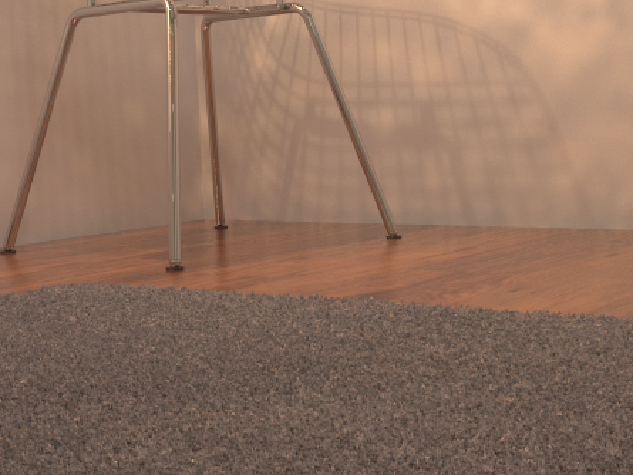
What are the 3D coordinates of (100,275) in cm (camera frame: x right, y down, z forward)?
(-29, 5, 172)

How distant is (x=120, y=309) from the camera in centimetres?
125

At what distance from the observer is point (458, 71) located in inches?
86.6

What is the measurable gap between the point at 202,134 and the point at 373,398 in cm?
179

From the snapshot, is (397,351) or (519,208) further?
(519,208)

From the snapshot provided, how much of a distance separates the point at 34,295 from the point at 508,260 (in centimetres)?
65

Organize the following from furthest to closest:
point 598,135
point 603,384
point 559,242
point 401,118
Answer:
point 401,118, point 598,135, point 559,242, point 603,384

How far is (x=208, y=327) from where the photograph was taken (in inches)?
44.6

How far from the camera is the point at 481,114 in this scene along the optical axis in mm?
2182

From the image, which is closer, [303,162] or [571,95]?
[571,95]

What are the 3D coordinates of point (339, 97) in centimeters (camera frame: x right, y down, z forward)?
(4, -23, 203)

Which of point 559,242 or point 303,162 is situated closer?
point 559,242

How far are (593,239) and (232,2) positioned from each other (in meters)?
0.94

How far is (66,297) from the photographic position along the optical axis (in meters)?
1.35

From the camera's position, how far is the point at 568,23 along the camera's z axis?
2.07 m

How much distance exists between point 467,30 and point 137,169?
2.27 ft

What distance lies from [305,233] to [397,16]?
432 millimetres

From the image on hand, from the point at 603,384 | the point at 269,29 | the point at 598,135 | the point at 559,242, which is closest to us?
the point at 603,384

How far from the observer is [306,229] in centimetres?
227

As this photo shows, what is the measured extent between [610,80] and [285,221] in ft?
2.38

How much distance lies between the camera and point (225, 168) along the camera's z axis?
2537 millimetres

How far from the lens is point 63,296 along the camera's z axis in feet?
4.46

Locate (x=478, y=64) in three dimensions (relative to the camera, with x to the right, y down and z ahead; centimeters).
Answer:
(28, -30, 218)
